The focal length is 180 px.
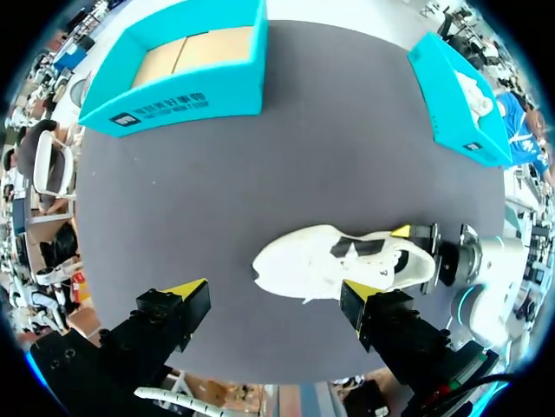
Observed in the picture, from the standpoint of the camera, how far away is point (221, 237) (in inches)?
12.12

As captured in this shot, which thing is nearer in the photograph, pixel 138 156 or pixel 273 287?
pixel 273 287

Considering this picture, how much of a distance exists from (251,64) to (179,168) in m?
0.225

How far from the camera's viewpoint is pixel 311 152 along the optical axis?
0.299 meters

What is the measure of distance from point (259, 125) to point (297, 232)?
0.637 ft

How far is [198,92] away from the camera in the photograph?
0.203m

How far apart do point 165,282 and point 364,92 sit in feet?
1.889

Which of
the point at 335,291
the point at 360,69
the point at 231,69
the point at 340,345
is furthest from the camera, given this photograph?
the point at 340,345

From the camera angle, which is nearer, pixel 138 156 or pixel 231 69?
pixel 231 69

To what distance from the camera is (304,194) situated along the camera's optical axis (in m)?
0.303

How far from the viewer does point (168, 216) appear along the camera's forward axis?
12.05 inches

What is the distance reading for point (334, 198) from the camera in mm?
303

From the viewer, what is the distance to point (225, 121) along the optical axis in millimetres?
295

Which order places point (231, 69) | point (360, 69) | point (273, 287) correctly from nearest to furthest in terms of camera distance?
point (231, 69) < point (273, 287) < point (360, 69)

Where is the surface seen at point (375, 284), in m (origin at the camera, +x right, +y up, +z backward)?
(0.140, -0.100, -0.216)

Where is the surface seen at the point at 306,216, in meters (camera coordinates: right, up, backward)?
(0.051, -0.007, -0.305)

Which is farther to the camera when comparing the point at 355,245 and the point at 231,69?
the point at 355,245

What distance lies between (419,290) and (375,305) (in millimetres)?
420

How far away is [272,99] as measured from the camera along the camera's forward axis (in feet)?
0.958

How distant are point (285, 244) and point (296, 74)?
12.68 inches

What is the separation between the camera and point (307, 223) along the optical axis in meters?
0.306

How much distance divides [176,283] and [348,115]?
1.546ft

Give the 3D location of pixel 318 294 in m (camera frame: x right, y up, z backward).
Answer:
(0.061, -0.117, -0.240)
